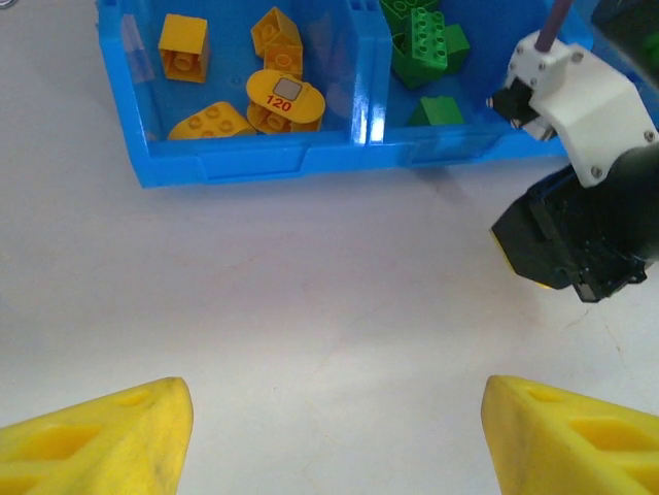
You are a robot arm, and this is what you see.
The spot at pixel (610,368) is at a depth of 12.0 inches.
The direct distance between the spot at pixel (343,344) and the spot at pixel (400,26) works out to 12.2 inches.
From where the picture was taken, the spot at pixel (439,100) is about 13.3 inches away.
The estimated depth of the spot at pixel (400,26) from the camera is 15.4 inches.
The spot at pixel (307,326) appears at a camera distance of 10.9 inches.
